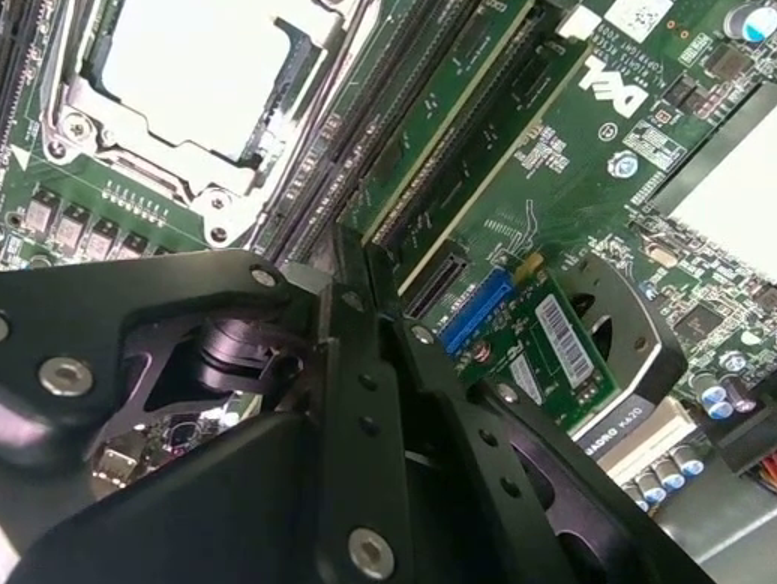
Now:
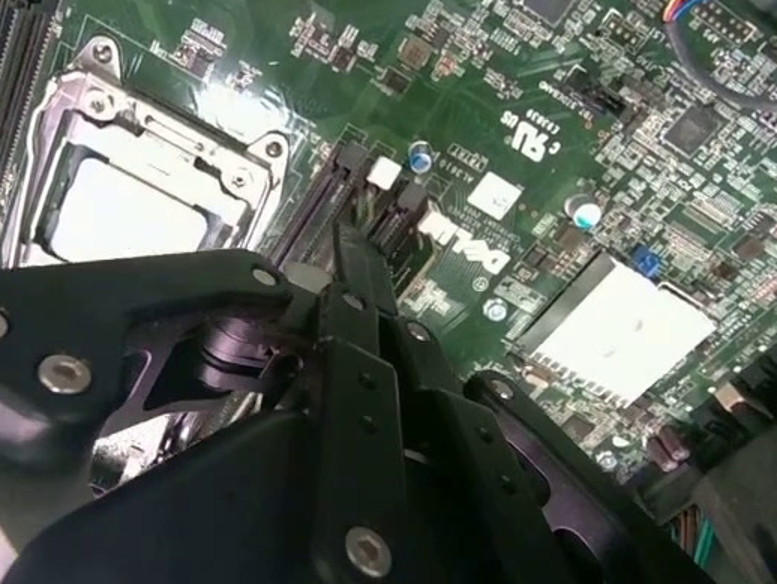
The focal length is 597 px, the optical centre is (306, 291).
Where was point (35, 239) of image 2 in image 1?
[81, 73]
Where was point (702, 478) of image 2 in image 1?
out of view
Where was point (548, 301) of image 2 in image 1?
[687, 153]
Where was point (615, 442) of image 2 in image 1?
[744, 339]
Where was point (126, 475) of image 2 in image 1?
hidden
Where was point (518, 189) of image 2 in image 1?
[668, 0]
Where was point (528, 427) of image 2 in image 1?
on the gripper
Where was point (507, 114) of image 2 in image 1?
out of view
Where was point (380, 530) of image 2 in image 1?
on the gripper
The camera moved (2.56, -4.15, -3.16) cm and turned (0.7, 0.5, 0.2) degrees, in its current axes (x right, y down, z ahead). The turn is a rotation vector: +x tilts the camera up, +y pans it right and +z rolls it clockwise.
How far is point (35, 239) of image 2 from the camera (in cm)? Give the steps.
In image 1: (81, 73)
Lens distortion: small
Corrected for the turn = (81, 73) rotated by (-0.7, -0.5, -0.2) degrees = (75, 81)
Parallax in y = 81 - 239 = -158 px
Pixels from centre = 81 - 291 = -210 px
Depth = (focal length * move down - pixels from centre * move ahead) / parallax = (597 * (-4.15) - (-210) * (-3.16)) / (-158) = (-2477.55 - 663.6) / (-158) = -3141.15 / (-158) = 19.9 cm
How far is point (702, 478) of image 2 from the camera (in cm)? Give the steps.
In image 1: out of view, so can't triangulate
Estimated depth ~ 20.7 cm
